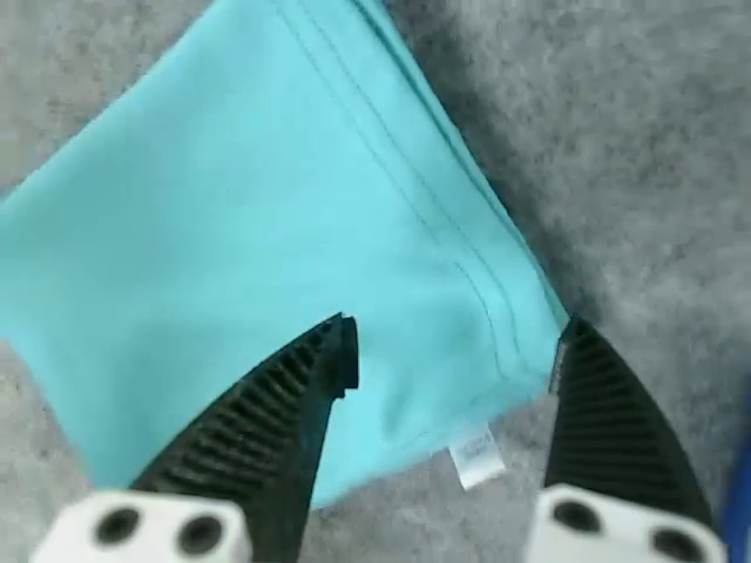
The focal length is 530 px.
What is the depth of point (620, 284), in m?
0.16
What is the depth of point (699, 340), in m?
0.16
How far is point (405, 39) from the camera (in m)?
0.16
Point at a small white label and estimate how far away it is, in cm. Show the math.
Location: (475, 455)
Opposite edges: (465, 432), (485, 480)
Apparent size = √((485 - 465)² + (480 - 432)²) = 52 px
Real size ≈ 1.8 cm
Depth = focal length × real size / apparent size = 530 × 1.8 / 52 = 18.3 cm
